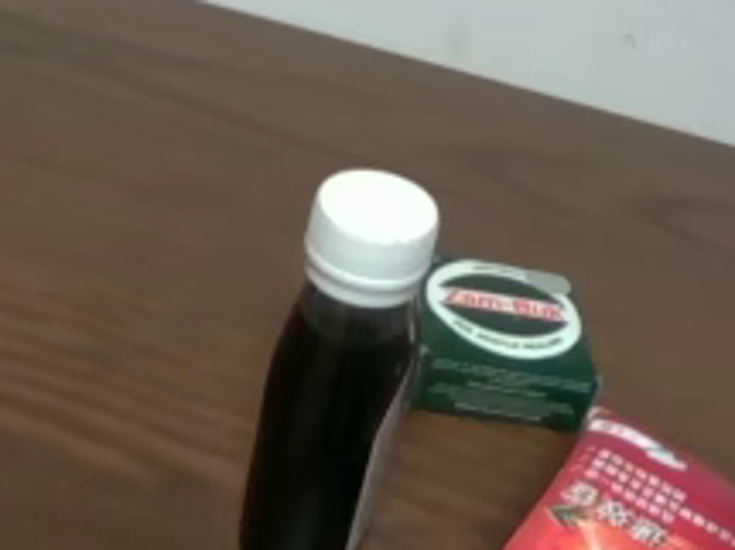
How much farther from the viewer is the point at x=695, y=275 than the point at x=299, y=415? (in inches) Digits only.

8.4

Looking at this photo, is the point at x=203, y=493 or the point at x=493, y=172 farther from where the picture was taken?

point at x=493, y=172

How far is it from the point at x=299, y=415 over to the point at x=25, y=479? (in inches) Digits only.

3.8

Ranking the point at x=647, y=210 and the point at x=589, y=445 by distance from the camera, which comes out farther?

point at x=647, y=210

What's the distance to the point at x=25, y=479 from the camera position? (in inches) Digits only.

12.7

